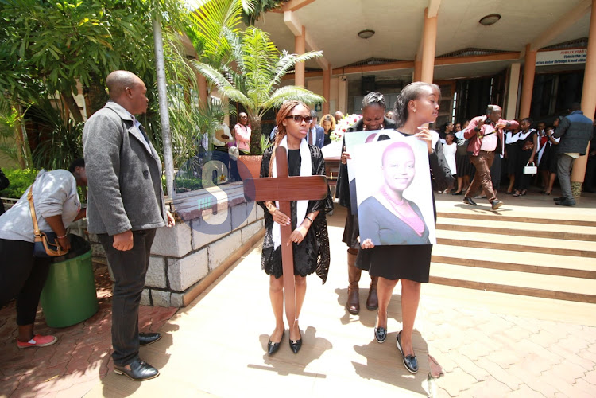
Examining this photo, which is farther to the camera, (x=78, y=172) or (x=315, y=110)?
(x=315, y=110)

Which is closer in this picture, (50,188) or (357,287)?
(50,188)

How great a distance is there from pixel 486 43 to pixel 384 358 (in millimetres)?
10663

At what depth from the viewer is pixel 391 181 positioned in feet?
5.87

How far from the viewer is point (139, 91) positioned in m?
1.88

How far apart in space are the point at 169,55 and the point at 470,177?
700 centimetres

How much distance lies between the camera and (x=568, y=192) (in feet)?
16.8

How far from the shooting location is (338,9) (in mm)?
7262

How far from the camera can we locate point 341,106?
11.6 metres

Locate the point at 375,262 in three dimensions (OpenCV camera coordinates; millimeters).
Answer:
(537, 438, 1932)

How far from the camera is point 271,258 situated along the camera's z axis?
202 centimetres

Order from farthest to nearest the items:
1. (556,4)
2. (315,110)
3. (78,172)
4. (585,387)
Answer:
(315,110) > (556,4) > (78,172) > (585,387)

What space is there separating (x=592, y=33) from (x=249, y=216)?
8.00 metres

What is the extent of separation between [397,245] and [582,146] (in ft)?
18.9

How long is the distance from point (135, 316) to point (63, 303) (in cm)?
116

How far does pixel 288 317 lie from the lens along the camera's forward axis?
2098 mm

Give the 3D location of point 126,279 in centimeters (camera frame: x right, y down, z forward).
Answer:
(-112, 53, 182)

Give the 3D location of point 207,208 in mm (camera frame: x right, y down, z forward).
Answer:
(-971, 106, 2973)

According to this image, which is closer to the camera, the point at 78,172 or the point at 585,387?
the point at 585,387

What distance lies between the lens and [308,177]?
1758 mm

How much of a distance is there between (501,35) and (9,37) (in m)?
10.9

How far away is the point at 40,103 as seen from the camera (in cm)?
313

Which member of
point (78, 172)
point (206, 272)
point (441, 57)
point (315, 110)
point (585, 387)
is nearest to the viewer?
point (585, 387)
